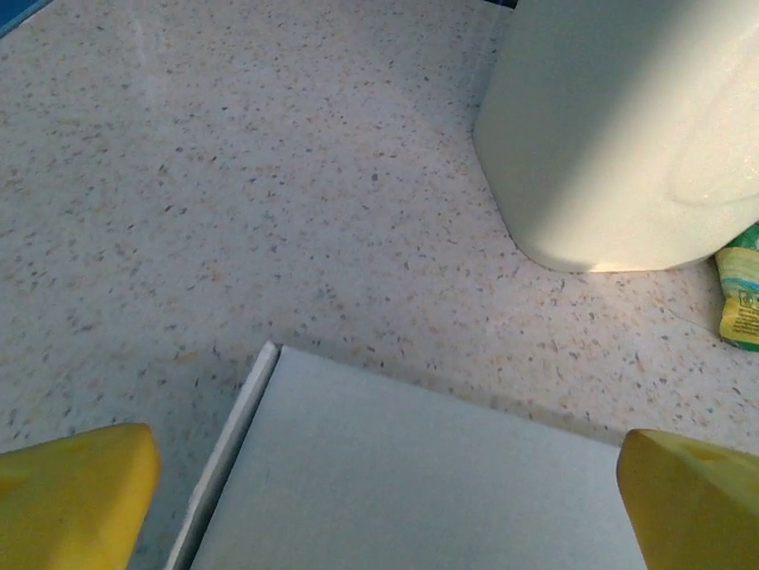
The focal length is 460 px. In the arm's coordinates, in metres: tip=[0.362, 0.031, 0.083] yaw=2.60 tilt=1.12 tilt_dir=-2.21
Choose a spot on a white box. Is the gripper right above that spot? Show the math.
White box: pixel (415, 476)
Spot straight below the gripper: (344, 517)
Error right in the image ≈ 0.025 m
Error up in the image ≈ 0.014 m
Image right, in the arm's axes = (cos(yaw), sin(yaw)) = (cos(2.60), sin(2.60)) = (-0.857, 0.516)
Image up, in the arm's axes = (-sin(yaw), cos(yaw)) = (-0.516, -0.857)
Move = error right × image right + error up × image up = 0.025 × (-0.857, 0.516) + 0.014 × (-0.516, -0.857) = (-0.029, 0.001) m
New position = tip + move = (0.362, 0.031) + (-0.029, 0.001) = (0.333, 0.032) m
Distance to move = √((-0.029)² + 0.001²) = 0.029 m
Lined up (within 0.02 m)? 0.029 ≥ 0.02, so no
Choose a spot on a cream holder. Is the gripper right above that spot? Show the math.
Cream holder: pixel (629, 119)
Spot straight below the gripper: (344, 517)
Error right in the image ≈ 0.082 m
Error up in the image ≈ 0.112 m
Image right, in the arm's axes = (cos(yaw), sin(yaw)) = (cos(2.60), sin(2.60)) = (-0.857, 0.516)
Image up, in the arm's axes = (-sin(yaw), cos(yaw)) = (-0.516, -0.857)
Move = error right × image right + error up × image up = 0.082 × (-0.857, 0.516) + 0.112 × (-0.516, -0.857) = (-0.128, -0.054) m
New position = tip + move = (0.362, 0.031) + (-0.128, -0.054) = (0.234, -0.023) m
Distance to move = √((-0.128)² + (-0.054)²) = 0.139 m
Lined up (within 0.02 m)? 0.139 ≥ 0.02, so no
